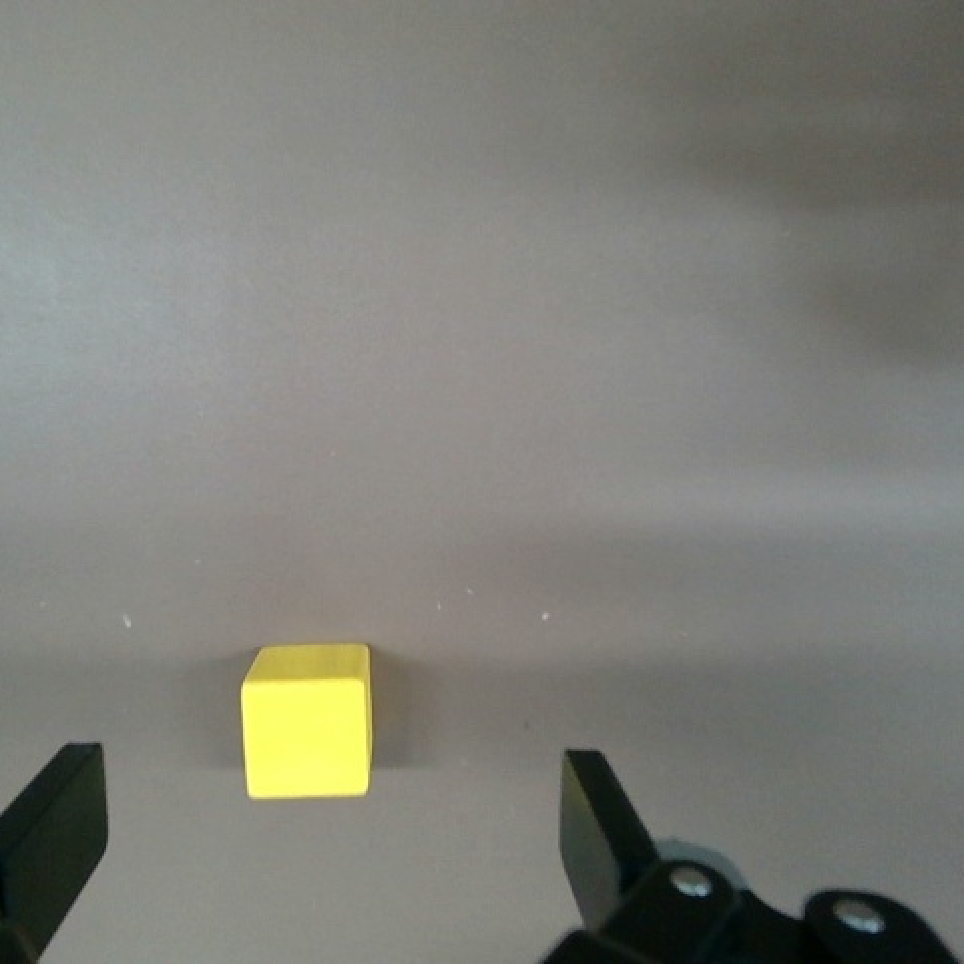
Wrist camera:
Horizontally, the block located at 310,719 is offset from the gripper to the left.
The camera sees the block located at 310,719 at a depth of 0.311 meters.
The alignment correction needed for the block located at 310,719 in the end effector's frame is 0.021 meters to the left and 0.051 meters down.
